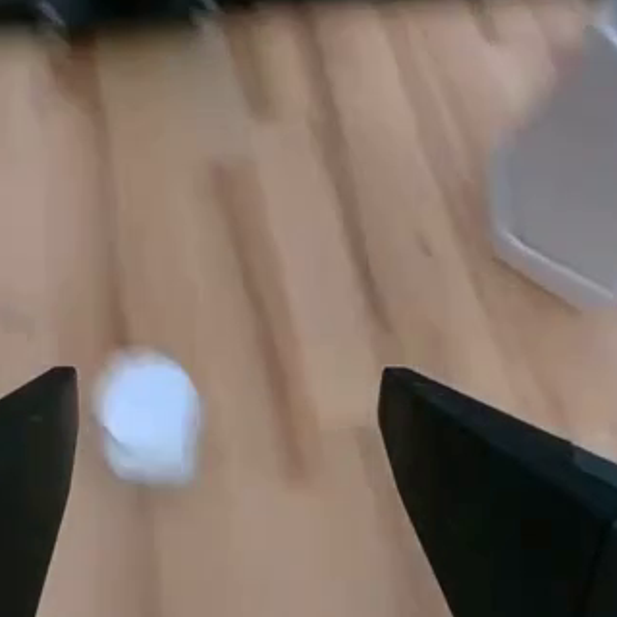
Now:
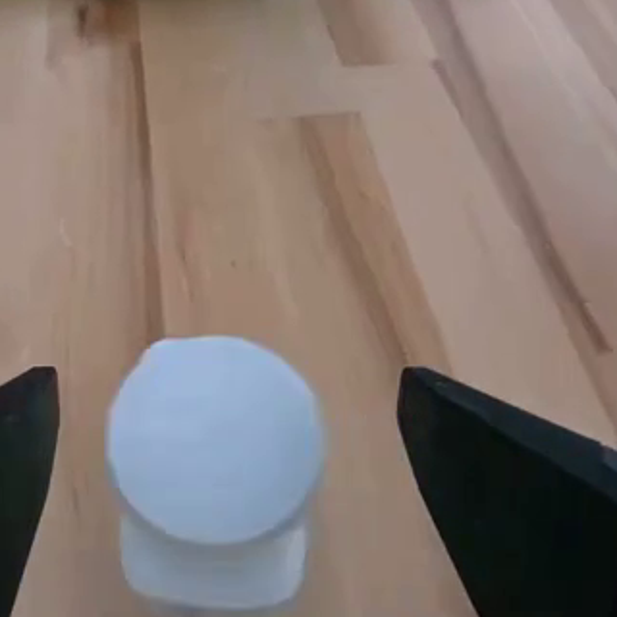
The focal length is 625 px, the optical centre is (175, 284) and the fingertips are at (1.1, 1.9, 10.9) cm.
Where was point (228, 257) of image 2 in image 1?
[165, 273]
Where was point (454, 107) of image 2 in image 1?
[318, 153]
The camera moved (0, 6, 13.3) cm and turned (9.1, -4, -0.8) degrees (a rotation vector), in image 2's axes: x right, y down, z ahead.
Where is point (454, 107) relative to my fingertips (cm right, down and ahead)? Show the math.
Match in image 1: (318, 153)
Lens distortion: small
Corrected for the turn = (318, 153) rotated by (-9.1, 4, 0.8) degrees = (363, 255)
Parallax in y = 255 - 107 = 148 px
Pixels from centre = 255 - 284 = -29 px
Depth = (focal length * move down - pixels from centre * move ahead) / parallax = (625 * 6 - (-29) * 13.3) / 148 = (3750 - (-385.7)) / 148 = 4135.7 / 148 = 27.9 cm
Right of the camera = (x - centre x) * depth / focal length = (454 - 175) * 27.9 / 625 = 12.5 cm
Down from the camera = (y - centre y) * depth / focal length = (107 - 284) * 27.9 / 625 = -7.9 cm
From the fingertips = (right, down, depth) - fingertips = (12.5, -7.9, 27.9) - (1.1, 1.9, 10.9) = (11.4, -9.8, 17.0) cm
Between the fingers? no
